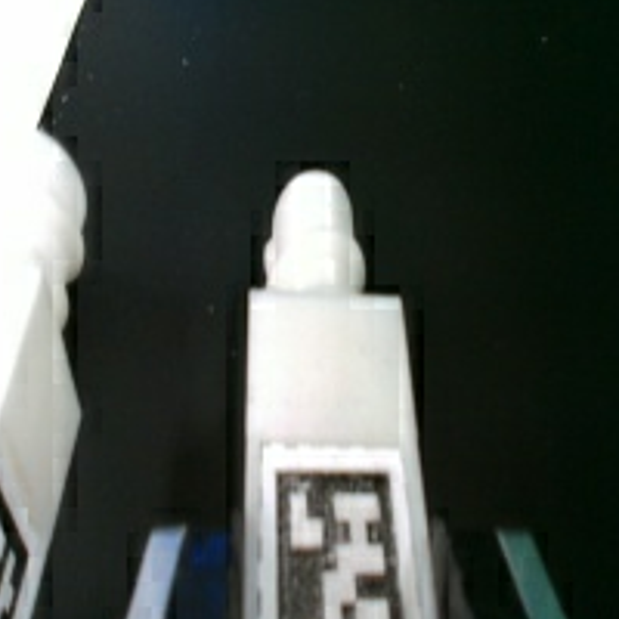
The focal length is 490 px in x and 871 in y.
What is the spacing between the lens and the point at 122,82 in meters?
0.156

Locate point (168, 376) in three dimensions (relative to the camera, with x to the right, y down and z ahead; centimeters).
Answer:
(-3.5, 0.9, 12.0)

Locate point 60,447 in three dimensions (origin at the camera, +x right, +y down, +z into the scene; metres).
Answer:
(-0.052, 0.016, 0.103)

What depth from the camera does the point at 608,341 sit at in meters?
0.142

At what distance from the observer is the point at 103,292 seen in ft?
0.414

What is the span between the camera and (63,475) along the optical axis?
0.348 ft

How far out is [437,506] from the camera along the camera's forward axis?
0.383 feet

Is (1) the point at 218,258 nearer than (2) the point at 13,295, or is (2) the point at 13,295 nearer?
(2) the point at 13,295

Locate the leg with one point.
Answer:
[335, 397]

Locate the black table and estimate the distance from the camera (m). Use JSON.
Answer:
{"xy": [481, 150], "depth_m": 0.166}

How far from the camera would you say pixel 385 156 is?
0.521 feet

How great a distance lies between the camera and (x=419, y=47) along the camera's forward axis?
0.599 ft

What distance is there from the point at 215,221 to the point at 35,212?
1.89 inches

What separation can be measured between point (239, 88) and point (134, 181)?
4.0cm

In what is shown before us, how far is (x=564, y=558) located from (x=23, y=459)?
0.116 m

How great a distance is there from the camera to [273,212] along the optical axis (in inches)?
5.67

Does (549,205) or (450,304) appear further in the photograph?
(549,205)

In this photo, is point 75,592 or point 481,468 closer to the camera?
point 75,592
